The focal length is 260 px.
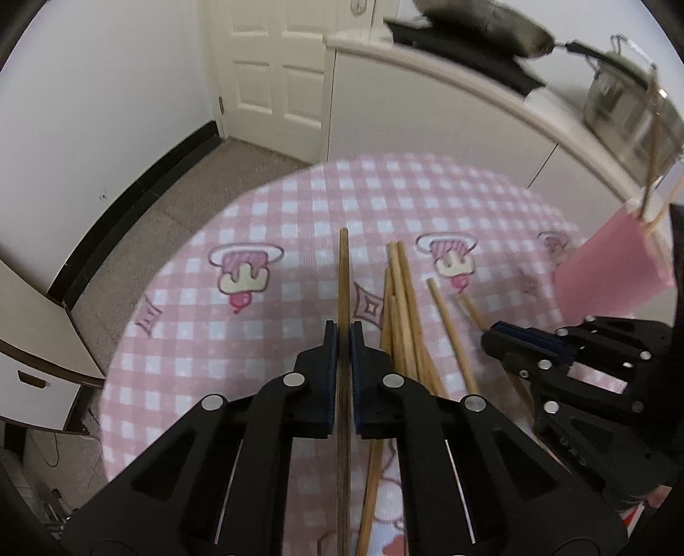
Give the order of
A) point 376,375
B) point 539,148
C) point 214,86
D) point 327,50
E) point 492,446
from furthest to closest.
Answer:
point 214,86 > point 327,50 > point 539,148 > point 376,375 > point 492,446

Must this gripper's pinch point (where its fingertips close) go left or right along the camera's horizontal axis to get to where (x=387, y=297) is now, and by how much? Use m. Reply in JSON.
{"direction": "right", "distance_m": 0.028}

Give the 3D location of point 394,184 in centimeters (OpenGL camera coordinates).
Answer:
(4.5, 7.0, -22.4)

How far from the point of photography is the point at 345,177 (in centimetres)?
22.3

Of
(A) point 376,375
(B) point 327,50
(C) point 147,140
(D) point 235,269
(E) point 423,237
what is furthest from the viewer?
(C) point 147,140

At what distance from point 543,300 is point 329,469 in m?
0.207

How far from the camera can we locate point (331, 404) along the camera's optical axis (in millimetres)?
74

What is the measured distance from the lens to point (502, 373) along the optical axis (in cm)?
14.7

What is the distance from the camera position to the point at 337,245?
7.34 inches

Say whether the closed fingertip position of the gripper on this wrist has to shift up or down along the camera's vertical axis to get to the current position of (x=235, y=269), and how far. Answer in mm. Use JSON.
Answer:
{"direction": "up", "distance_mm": 31}

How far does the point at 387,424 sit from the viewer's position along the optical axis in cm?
6.6

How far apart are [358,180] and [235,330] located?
6.16 inches

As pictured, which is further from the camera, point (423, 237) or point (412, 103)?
point (412, 103)

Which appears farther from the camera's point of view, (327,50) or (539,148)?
(327,50)

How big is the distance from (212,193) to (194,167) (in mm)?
282

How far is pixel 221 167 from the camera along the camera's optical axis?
1.218 metres

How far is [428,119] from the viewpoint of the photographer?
35.8 centimetres

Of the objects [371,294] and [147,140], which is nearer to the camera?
[371,294]

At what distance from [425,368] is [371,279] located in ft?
0.221

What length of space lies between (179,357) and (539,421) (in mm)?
197

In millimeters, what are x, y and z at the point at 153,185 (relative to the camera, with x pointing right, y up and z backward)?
(-1021, 421, -1108)

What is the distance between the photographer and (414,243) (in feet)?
0.634

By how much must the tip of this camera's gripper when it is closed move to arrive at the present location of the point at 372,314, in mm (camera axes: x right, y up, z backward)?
(18, 3, -32)

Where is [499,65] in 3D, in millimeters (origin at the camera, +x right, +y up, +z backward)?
(235, 300, -261)

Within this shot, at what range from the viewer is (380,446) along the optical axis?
0.121 metres

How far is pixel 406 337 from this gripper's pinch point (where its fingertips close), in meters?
0.042

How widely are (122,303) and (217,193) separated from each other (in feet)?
2.229
